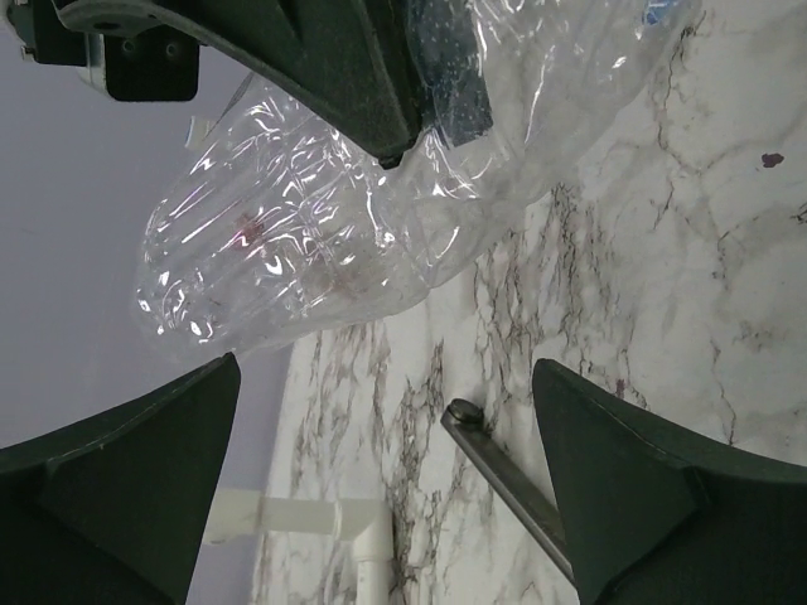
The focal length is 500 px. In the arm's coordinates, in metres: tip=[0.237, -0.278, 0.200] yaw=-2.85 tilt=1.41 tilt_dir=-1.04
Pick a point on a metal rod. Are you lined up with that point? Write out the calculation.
Metal rod: pixel (463, 421)
Where the gripper would land if lowered straight down: (696, 430)
Offset right in the picture ≈ -0.148 m
Offset up in the picture ≈ 0.026 m
Picture right, in the arm's axes = (cos(yaw), sin(yaw)) = (cos(-2.85), sin(-2.85)) = (-0.958, -0.287)
Picture up, in the arm's axes = (-sin(yaw), cos(yaw)) = (0.287, -0.958)
Move = offset right × picture right + offset up × picture up = -0.148 × (-0.958, -0.287) + 0.026 × (0.287, -0.958) = (0.149, 0.018) m
New position = tip + move = (0.237, -0.278) + (0.149, 0.018) = (0.386, -0.260) m
Length of the move = √(0.149² + 0.018²) = 0.150 m
Lined up (within 0.02 m)? 0.150 ≥ 0.02, so no
